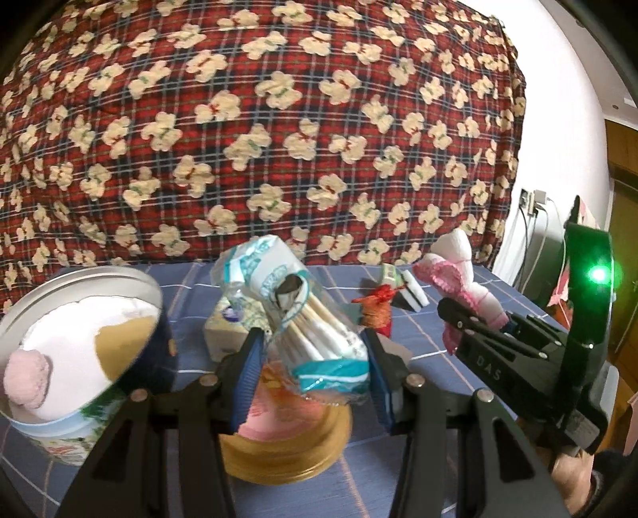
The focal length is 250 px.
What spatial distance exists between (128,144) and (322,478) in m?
0.520

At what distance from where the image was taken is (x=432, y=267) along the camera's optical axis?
0.179 m

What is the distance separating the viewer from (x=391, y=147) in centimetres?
43.0

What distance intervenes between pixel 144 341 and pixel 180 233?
0.951 feet

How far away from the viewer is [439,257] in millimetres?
180

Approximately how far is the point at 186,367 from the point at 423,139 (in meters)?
0.597

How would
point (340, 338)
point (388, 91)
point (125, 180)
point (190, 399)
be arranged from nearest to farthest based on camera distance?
point (190, 399) < point (340, 338) < point (125, 180) < point (388, 91)

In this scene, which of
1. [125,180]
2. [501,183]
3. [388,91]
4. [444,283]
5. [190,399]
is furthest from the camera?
[501,183]

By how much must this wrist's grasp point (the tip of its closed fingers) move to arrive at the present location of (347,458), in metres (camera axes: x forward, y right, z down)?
(0.024, 0.029, 0.116)

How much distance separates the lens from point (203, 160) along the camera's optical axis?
34.8 cm

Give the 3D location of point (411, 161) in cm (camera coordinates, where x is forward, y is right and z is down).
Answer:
(46.6, 21.9, -24.5)

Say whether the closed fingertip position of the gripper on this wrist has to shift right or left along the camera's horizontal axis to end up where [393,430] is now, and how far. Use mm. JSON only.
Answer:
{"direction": "right", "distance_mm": 27}

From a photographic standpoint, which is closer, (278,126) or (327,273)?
(278,126)

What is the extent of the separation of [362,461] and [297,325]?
0.494 ft

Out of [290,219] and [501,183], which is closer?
[290,219]

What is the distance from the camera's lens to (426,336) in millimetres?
318

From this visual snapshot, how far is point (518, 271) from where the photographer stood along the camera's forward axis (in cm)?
67.4

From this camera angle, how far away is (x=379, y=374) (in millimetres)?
82

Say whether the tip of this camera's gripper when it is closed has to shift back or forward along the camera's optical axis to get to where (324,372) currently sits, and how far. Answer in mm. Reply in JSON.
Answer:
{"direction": "back", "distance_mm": 44}

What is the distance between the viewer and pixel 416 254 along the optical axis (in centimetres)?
57.8

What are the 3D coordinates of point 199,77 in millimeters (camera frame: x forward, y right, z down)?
(273, -186, -323)

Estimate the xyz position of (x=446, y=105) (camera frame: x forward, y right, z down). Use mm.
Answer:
(414, 319, -398)

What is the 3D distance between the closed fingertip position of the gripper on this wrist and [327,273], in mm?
351

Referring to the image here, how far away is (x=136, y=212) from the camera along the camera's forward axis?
1.150ft

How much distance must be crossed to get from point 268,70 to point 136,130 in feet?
0.811

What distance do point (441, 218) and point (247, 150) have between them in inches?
18.73

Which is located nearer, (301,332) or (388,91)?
(301,332)
